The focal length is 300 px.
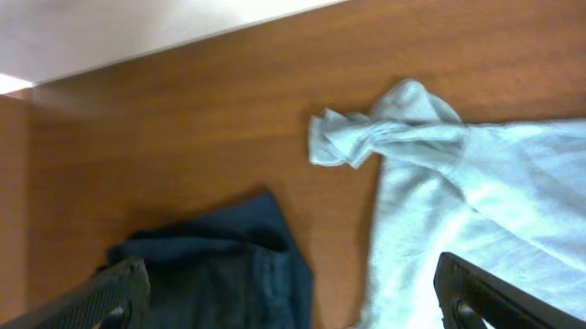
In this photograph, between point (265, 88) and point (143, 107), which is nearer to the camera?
point (265, 88)

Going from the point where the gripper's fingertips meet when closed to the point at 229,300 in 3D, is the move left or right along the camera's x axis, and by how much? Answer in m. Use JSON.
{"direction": "left", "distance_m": 0.068}

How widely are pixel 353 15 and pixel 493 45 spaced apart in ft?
0.489

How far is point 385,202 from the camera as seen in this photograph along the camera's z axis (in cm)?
31.7

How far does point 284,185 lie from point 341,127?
0.096m

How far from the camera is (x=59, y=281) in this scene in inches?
18.35

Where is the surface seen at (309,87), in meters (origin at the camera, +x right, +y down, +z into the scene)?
(0.018, -0.093, 0.354)

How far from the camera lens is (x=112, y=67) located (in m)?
0.461

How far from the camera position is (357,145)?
1.067 ft

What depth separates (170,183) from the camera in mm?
409

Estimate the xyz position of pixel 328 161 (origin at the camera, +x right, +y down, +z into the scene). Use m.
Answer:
(0.039, -0.004, 0.339)

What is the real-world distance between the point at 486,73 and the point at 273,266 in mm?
293

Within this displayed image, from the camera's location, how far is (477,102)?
0.969 ft

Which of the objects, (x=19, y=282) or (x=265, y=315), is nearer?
(x=265, y=315)

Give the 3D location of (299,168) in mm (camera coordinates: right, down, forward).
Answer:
(7, 4, 351)

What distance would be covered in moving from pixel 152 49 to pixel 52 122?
23.4cm

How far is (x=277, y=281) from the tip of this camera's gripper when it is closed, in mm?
236

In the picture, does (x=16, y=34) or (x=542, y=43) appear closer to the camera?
(x=542, y=43)

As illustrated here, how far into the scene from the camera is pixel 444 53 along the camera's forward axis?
0.308 metres

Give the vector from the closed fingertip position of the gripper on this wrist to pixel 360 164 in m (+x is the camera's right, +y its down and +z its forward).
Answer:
(0.074, -0.034, 0.234)

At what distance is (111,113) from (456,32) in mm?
478

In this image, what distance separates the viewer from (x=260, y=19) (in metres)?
0.375

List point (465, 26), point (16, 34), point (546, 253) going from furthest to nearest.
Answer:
point (16, 34), point (465, 26), point (546, 253)

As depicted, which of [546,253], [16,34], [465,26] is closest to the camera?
[546,253]

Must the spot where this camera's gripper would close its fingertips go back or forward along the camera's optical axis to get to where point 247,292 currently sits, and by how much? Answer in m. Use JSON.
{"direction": "forward", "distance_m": 0.220}

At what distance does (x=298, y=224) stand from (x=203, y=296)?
13.0 centimetres

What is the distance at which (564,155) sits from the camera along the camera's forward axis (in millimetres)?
270
